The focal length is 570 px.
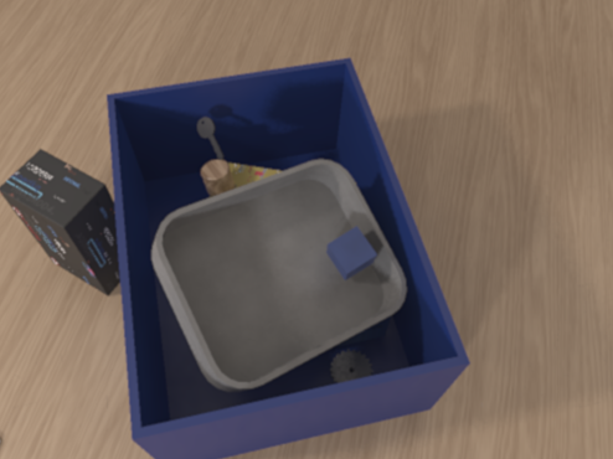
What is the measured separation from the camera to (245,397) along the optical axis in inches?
25.94

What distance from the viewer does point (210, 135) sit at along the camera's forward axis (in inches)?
27.43

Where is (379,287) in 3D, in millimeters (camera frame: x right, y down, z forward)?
(80, 63, 630)

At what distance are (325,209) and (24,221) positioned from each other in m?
0.346

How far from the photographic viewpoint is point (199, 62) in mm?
942

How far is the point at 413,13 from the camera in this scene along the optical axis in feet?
3.344

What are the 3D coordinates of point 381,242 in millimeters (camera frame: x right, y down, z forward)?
(79, 14, 602)

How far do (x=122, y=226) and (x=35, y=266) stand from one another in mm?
239

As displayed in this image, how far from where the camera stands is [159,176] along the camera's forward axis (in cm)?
81.1

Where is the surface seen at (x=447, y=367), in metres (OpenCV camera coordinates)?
(0.126, 0.123, 0.512)

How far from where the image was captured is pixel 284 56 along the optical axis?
95.5cm

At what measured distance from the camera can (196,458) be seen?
0.595 meters

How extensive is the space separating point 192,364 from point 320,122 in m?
0.364

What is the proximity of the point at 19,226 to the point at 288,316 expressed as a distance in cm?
42.8

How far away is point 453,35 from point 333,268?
1.893ft

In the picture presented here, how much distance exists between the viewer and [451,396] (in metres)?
0.669

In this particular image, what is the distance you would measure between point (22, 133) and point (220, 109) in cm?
34.4

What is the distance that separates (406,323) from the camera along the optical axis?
66.1 cm
